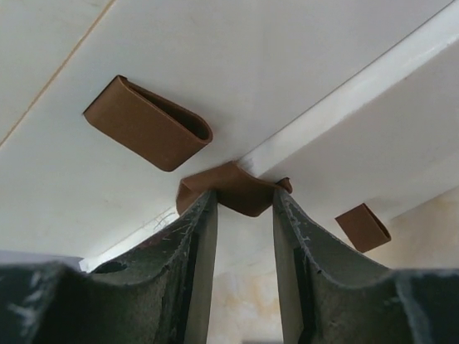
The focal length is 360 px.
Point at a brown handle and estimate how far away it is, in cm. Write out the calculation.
Location: (160, 130)
Edge pixels: (101, 92), (195, 152)
Apparent span = √((195 - 101)² + (152 - 92)²) = 112 px
Actual span ≈ 3.5 cm
Depth = focal length · actual span / apparent span = 360 · 3.5 / 112 = 11.2 cm
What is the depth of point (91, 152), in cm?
12.4
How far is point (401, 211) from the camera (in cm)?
23.9
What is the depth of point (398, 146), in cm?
15.5
